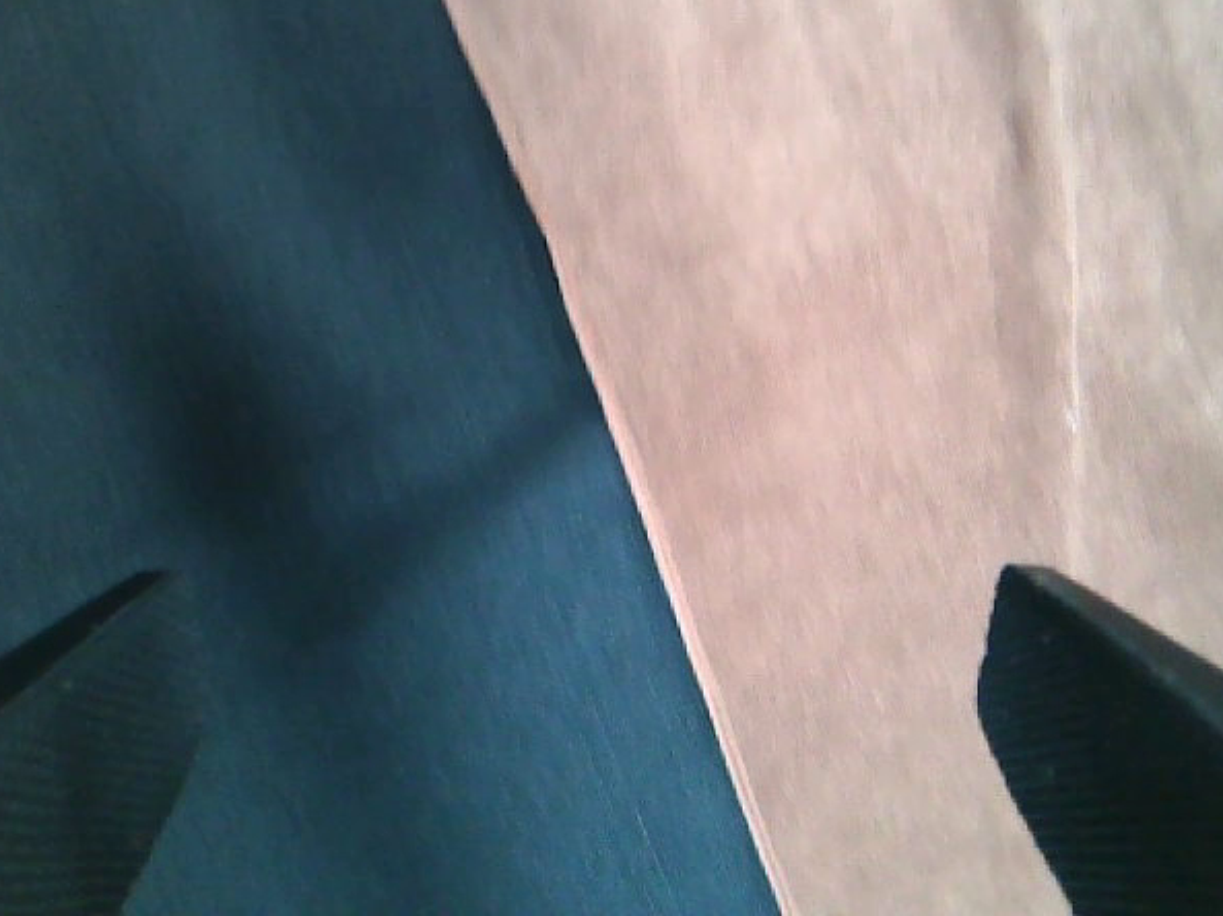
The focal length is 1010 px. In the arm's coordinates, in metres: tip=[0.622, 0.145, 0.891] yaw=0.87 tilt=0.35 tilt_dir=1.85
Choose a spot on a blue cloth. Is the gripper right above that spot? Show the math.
Blue cloth: at (256, 347)
Where the gripper would land: (462, 446)
Gap right in the image ≈ -0.054 m
Gap up in the image ≈ 0.027 m
Image right, in the arm's axes = (cos(yaw), sin(yaw)) = (cos(0.87), sin(0.87)) = (0.645, 0.764)
Image up, in the arm's axes = (-sin(yaw), cos(yaw)) = (-0.764, 0.645)
Move = gap right · image right + gap up · image up = -0.054 · (0.645, 0.764) + 0.027 · (-0.764, 0.645) = (-0.055, -0.024) m
Goal = tip + move = (0.622, 0.145) + (-0.055, -0.024) = (0.567, 0.121) m
Distance to move = √((-0.055)² + (-0.024)²) = 0.060 m
Lined up (within 0.02 m)? 0.060 ≥ 0.02, so no
